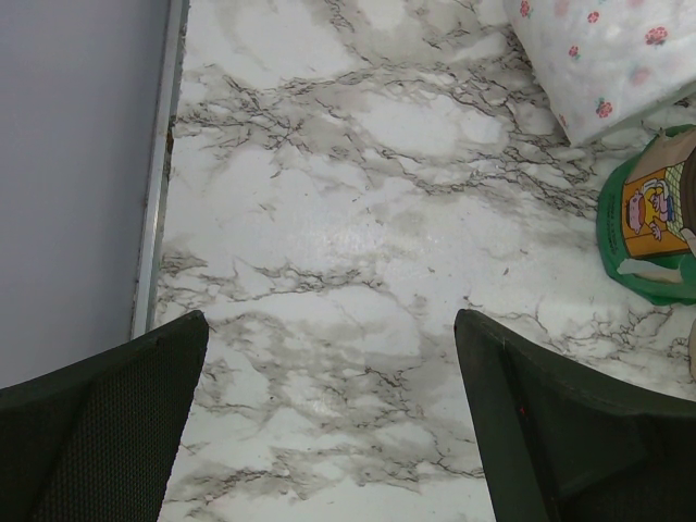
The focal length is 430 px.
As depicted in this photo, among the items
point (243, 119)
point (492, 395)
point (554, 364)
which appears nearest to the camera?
point (554, 364)

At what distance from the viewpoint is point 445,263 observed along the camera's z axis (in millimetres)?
324

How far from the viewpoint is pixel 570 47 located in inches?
9.86

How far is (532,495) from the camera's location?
0.296ft

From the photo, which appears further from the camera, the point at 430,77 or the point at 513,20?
the point at 430,77

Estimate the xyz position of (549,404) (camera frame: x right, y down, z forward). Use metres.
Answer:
(0.039, 0.027, 0.082)

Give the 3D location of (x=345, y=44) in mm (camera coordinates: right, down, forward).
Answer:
(-5, -178, 339)

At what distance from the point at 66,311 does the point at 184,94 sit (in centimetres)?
19.4

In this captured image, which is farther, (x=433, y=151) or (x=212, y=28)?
(x=212, y=28)

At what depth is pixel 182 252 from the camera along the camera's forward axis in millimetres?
346

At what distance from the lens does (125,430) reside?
0.09 meters

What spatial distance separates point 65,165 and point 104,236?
0.06 m

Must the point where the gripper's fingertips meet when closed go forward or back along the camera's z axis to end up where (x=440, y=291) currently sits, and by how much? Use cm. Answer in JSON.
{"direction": "forward", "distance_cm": 17.4}

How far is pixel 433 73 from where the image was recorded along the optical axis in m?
0.33

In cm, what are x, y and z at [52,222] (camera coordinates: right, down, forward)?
(-20.4, -3.0, 28.8)

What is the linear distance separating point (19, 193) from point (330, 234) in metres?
0.20

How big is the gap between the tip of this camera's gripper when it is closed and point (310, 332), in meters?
0.19

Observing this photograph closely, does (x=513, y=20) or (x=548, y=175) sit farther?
(x=548, y=175)

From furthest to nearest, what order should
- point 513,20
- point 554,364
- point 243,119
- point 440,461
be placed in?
1. point 243,119
2. point 440,461
3. point 513,20
4. point 554,364

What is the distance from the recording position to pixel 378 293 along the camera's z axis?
0.33 meters

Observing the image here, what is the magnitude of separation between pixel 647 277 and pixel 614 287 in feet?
0.15

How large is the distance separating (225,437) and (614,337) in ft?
1.00

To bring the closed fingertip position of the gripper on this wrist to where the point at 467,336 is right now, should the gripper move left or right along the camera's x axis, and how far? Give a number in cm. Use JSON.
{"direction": "right", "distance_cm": 4.4}

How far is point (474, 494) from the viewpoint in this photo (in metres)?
0.31

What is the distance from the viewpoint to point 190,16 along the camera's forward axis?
1.162 feet

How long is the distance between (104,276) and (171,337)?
26.9cm

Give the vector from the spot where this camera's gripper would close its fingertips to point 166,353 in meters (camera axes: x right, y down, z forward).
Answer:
(-0.043, 0.005, -0.034)
